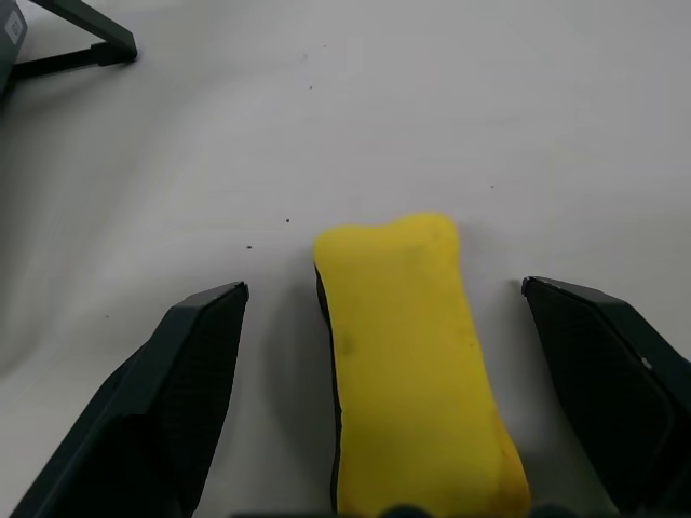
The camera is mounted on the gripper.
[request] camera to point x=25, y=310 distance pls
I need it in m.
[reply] Approx. 0.119 m
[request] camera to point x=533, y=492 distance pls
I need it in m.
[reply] Approx. 0.086 m
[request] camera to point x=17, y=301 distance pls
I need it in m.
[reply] Approx. 0.121 m
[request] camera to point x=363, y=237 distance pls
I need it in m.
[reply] Approx. 0.102 m
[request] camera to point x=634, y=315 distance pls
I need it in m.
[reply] Approx. 0.073 m
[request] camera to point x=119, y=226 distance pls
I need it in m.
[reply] Approx. 0.132 m
